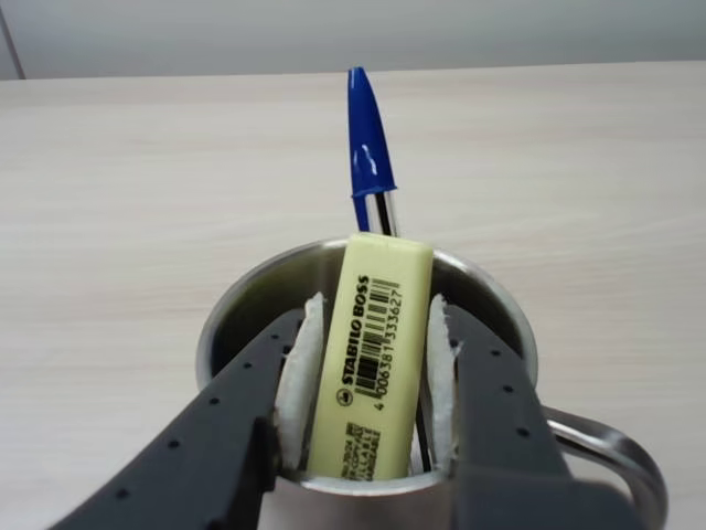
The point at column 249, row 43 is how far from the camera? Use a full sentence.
The camera sees the point at column 249, row 43 at a depth of 51.5 centimetres.
